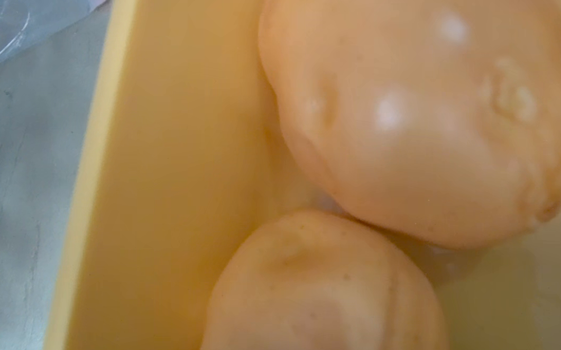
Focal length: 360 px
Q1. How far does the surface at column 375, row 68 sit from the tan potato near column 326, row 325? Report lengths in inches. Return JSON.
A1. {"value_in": 1.9}

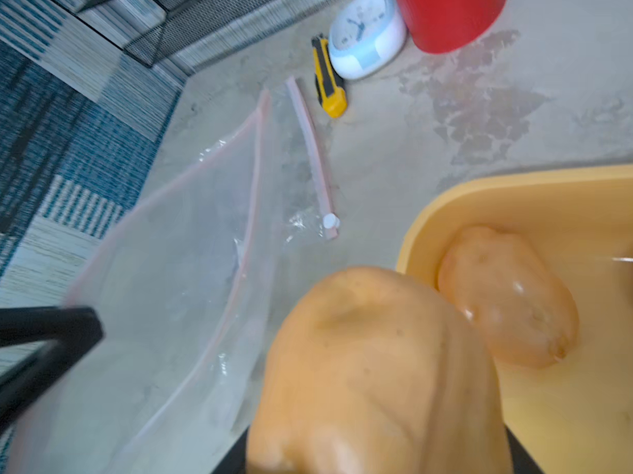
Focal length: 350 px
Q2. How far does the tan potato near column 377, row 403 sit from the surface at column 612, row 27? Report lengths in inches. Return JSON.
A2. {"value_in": 14.5}

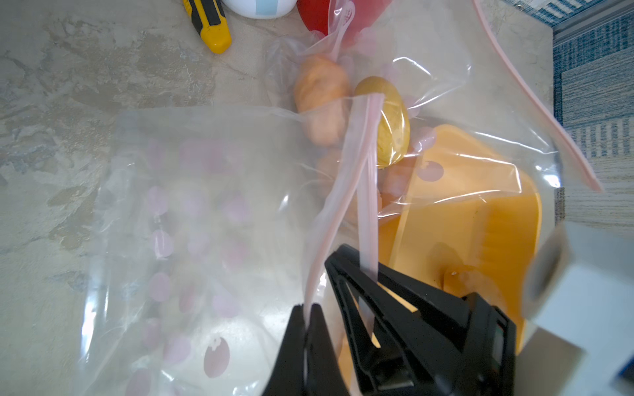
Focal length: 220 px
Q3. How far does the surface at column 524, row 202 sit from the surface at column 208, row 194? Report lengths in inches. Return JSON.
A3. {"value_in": 17.9}

